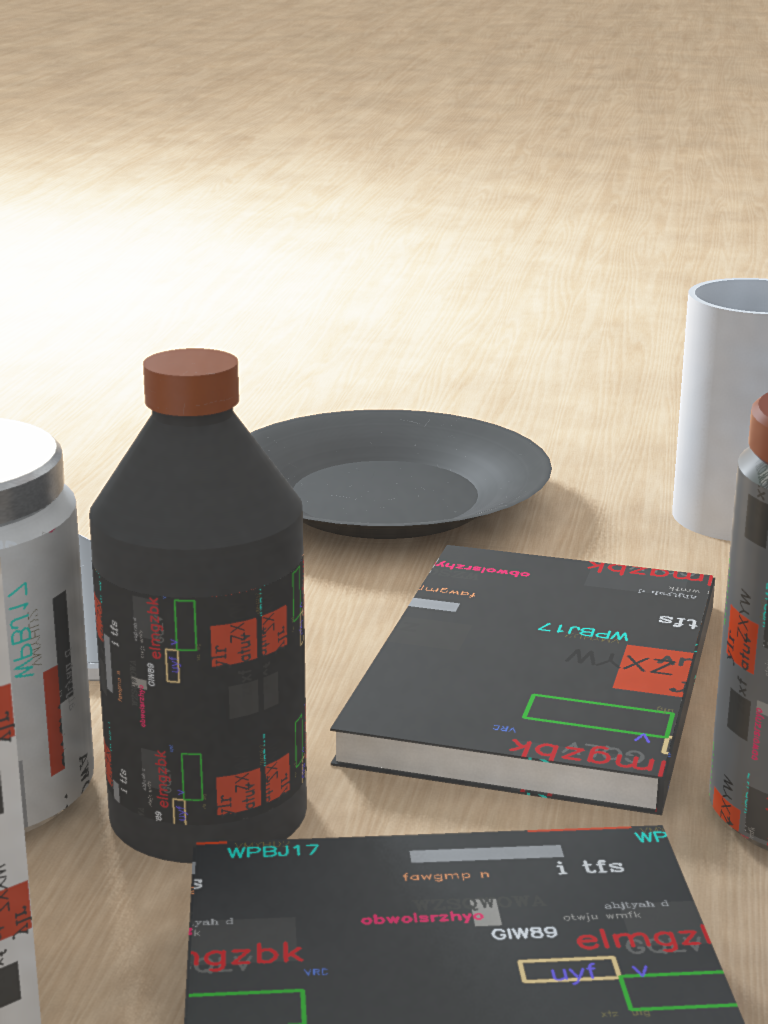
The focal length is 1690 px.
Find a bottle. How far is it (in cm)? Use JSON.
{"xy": [199, 622], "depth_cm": 53.0}
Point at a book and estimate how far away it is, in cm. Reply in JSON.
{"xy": [534, 679], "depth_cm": 65.3}
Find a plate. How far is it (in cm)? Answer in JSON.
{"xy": [401, 470], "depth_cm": 89.6}
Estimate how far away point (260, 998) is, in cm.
45.3
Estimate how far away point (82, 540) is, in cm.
79.6
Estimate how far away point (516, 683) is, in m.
0.649
